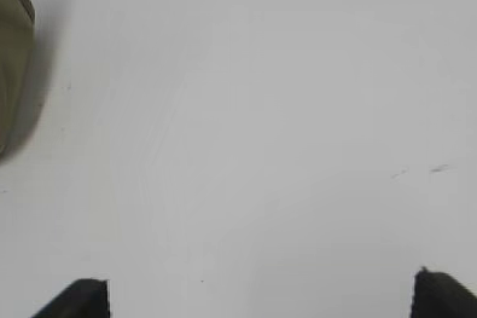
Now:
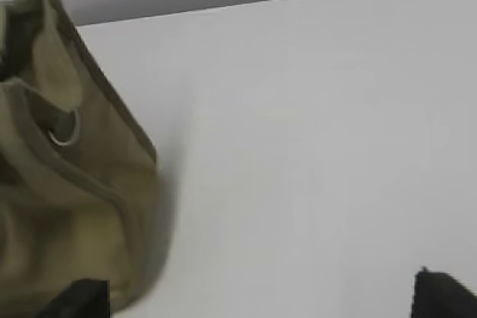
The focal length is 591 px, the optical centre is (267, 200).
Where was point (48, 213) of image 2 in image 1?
out of view
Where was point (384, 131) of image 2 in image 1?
[280, 14]
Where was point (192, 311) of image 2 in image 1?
[63, 175]
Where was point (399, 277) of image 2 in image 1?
[280, 153]
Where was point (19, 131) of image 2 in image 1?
out of view
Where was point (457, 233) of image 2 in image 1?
[340, 116]
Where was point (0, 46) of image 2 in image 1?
out of view
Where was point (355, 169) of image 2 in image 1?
[248, 49]
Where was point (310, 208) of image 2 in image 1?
[198, 83]
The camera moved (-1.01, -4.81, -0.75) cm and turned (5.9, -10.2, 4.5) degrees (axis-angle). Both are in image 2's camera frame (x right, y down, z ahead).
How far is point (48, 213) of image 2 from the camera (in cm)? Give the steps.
In image 1: out of view, so can't triangulate
Depth ~ 41.8 cm
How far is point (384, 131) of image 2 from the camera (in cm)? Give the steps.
In image 1: (280, 14)
Lens distortion: small
Corrected for the turn = (280, 14) rotated by (-5.9, 10.2, -4.5) degrees = (373, 72)
Parallax in y = 72 - 131 = -59 px
Pixels from centre = 72 - 200 = -128 px
Depth = (focal length * move down - pixels from centre * move ahead) / parallax = (591 * (-4.81) - (-128) * (-0.75)) / (-59) = (-2842.71 - 96) / (-59) = -2938.71 / (-59) = 49.8 cm
